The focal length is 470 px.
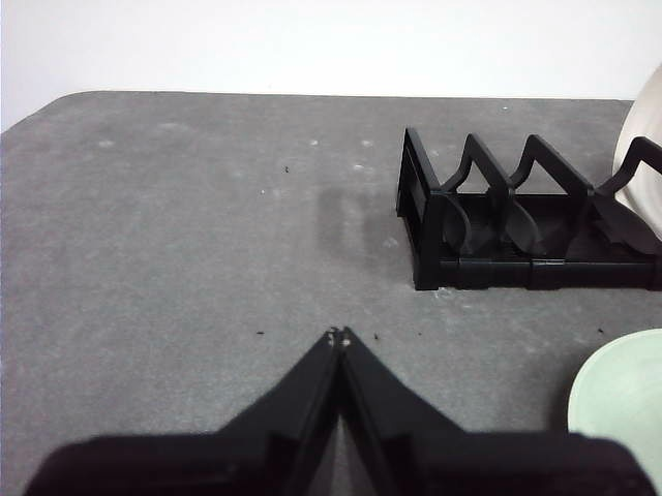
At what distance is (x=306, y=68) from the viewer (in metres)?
0.70

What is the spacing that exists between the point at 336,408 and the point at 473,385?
0.17m

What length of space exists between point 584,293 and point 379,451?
12.38 inches

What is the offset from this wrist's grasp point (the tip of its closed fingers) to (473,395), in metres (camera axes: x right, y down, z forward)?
(0.075, 0.055, 0.130)

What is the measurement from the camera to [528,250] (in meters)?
0.34

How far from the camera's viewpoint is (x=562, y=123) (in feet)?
2.10

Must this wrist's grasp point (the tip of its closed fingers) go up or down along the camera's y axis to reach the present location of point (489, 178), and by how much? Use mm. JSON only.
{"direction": "up", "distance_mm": 80}

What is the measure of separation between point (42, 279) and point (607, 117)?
2.320ft

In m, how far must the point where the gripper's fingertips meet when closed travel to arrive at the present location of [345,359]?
0.02

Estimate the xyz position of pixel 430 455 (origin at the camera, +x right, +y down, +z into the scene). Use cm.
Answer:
(1.1, 2.4, 5.4)

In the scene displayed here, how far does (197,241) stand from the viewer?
0.38m

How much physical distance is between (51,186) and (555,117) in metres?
0.63

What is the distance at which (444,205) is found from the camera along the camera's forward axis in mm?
302

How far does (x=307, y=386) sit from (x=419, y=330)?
0.722ft

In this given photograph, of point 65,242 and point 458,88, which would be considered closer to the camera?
point 65,242

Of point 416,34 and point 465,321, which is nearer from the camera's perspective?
point 465,321

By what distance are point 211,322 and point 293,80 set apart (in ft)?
1.67

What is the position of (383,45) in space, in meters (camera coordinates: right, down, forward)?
(0.065, -0.297, 0.690)

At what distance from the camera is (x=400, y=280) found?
1.140 feet

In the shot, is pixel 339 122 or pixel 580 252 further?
pixel 339 122

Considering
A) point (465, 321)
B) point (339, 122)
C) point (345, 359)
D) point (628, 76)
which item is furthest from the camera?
point (628, 76)

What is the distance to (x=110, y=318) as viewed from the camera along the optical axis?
30.5 centimetres

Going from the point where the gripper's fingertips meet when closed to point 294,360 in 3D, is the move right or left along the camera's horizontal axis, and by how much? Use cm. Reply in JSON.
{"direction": "left", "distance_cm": 2.7}

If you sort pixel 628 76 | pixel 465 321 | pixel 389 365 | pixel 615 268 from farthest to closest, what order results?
pixel 628 76
pixel 615 268
pixel 465 321
pixel 389 365

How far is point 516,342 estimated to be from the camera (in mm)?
298

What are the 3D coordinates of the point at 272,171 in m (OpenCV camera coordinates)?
(-0.070, -0.082, 0.497)

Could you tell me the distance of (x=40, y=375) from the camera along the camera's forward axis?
266 millimetres
